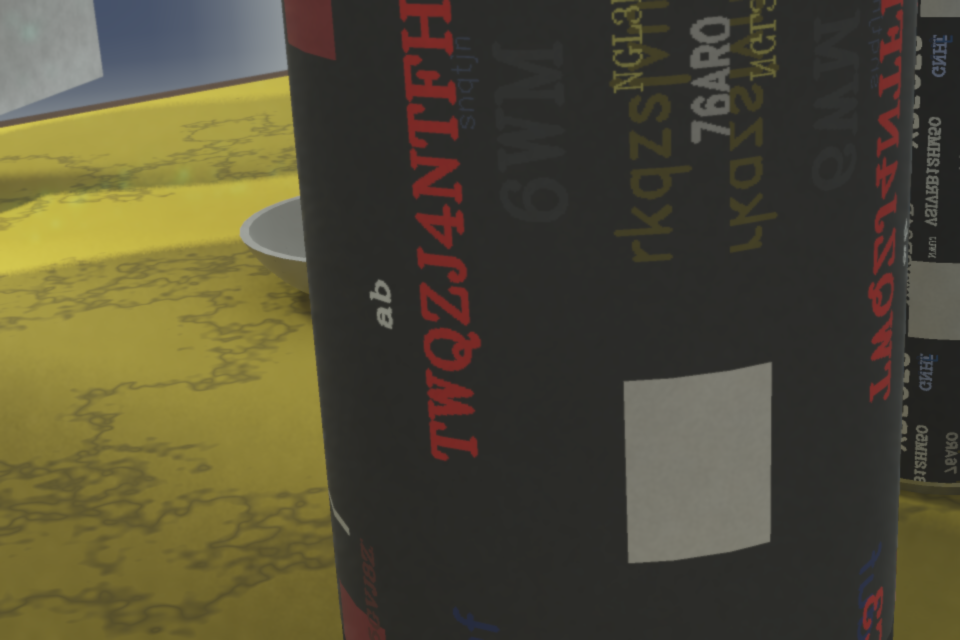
Give the depth of the spot at pixel (71,36) relative to the camera. Reply in plain English. -> The depth is 212 inches.
distance from camera to the spot at pixel (475,606)? Reply in plain English. -> About 8 inches.
what is distance of the spot at pixel (119,162) to the camera
Reply in plain English. -> Looks like 29 inches.
Please identify which of the spot at pixel (284,115) and the spot at pixel (497,335) is nearest the camera. Reply in plain English. -> It's the spot at pixel (497,335).
Is the spot at pixel (6,300) or the spot at pixel (306,109) the nearer one? Reply in plain English. -> Going with the spot at pixel (306,109).
Roughly how far is the spot at pixel (306,109) from the spot at pixel (71,36) in the actual scene? Reply in plain English. -> Somewhere around 214 inches.
